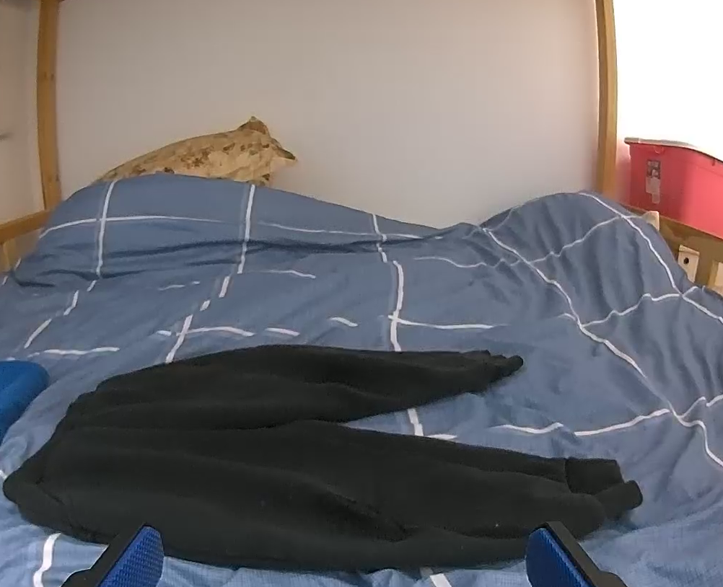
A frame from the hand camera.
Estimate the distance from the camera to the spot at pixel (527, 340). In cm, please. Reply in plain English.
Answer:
Estimated at 62.5 cm.
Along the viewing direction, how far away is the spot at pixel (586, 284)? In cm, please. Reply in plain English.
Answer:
It's 84.4 cm away.
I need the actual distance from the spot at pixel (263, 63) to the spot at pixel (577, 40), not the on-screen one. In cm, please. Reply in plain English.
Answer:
About 102.9 cm apart.
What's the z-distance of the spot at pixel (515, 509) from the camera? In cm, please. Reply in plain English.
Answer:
28.3 cm or so.
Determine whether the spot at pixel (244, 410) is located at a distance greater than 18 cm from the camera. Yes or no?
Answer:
yes
